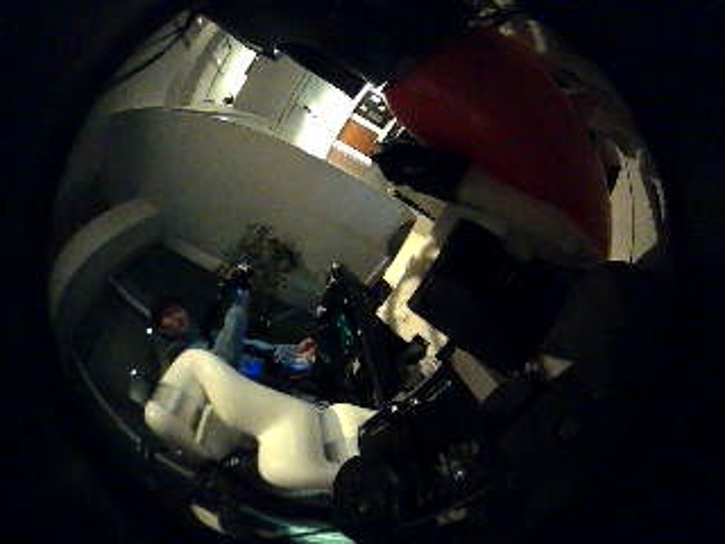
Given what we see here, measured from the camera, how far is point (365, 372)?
542 millimetres

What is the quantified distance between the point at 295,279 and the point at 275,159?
1.484 meters

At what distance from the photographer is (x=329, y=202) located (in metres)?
1.718

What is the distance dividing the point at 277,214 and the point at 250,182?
45.4 cm

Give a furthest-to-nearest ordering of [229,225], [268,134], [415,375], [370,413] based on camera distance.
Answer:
[229,225] > [268,134] > [415,375] > [370,413]

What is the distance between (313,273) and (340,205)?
0.956 metres

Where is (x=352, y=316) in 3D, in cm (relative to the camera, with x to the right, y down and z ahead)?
(-3.9, 22.5, 79.3)

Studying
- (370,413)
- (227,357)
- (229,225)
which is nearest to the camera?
(370,413)

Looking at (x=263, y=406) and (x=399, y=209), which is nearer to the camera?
(x=263, y=406)

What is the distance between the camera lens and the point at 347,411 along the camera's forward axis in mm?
265

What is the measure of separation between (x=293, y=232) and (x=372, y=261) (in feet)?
3.392

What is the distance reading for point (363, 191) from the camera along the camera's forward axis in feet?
5.530

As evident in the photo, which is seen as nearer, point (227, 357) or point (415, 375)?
point (227, 357)

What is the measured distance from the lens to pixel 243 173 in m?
1.408

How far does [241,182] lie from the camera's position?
1455 mm

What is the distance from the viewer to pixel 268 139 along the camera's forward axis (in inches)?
49.90

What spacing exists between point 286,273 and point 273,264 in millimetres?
214

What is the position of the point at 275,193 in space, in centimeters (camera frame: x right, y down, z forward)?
(-88.4, -77.2, 158.9)

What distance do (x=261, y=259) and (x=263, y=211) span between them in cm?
61.9

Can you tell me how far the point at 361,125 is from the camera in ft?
12.943

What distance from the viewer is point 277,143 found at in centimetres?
130.9

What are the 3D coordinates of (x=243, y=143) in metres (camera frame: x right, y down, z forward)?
(-1.151, -1.224, 1.236)

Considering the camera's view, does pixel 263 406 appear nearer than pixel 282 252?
Yes
